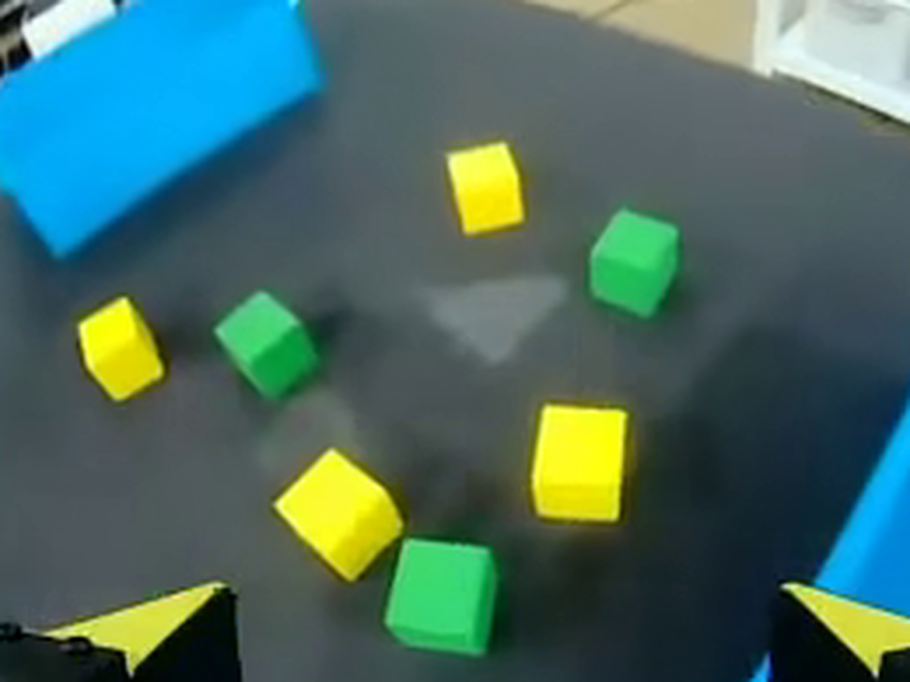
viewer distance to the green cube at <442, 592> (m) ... 0.225
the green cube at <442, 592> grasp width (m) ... 0.034
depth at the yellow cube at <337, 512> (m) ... 0.248
